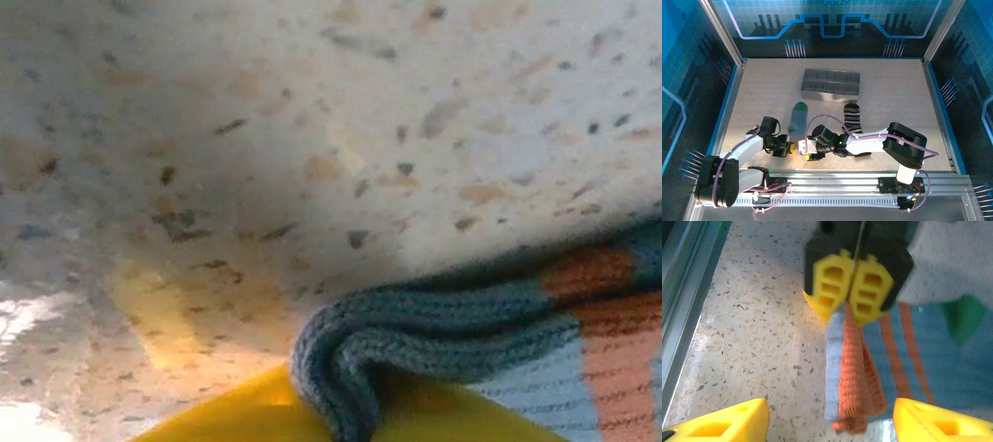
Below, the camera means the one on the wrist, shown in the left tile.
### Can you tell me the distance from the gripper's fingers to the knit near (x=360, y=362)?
roughly 21 mm

